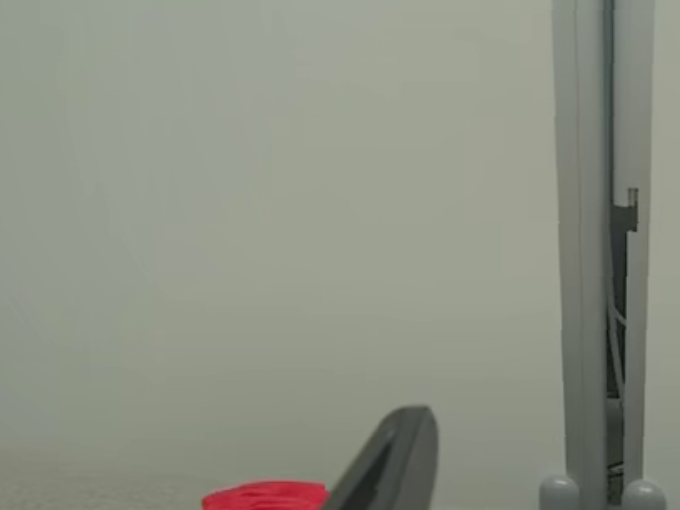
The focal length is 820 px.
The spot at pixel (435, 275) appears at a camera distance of 28.2 in.
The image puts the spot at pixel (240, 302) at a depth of 32.7 in.
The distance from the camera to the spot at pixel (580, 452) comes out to 27.2 in.
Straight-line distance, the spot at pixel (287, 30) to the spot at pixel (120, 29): 6.6 in.
